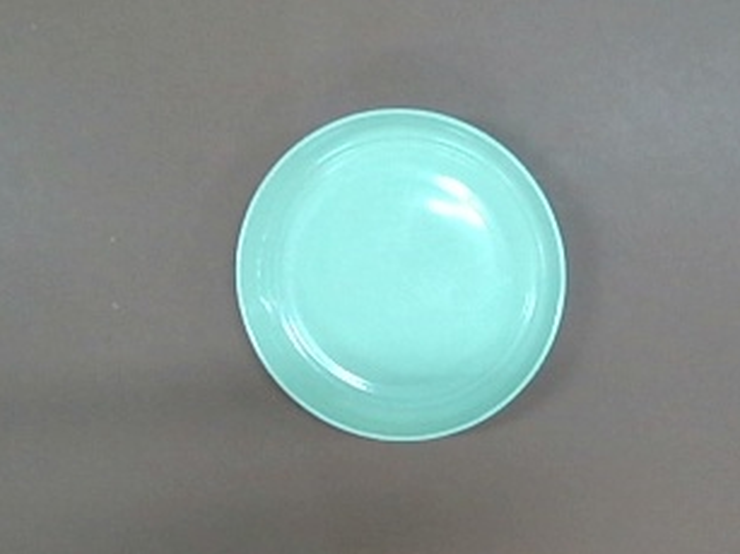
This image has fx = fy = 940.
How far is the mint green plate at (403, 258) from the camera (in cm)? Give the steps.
Real span ≈ 19.8 cm
Opposite edges: (401, 109), (401, 439)
Span in the image = 439 - 109 = 330 px
Depth = focal length · real span / span in the image = 940 · 19.8 / 330 = 56.4 cm
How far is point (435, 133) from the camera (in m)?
0.554
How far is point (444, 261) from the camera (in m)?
0.576
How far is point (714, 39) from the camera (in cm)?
55.1
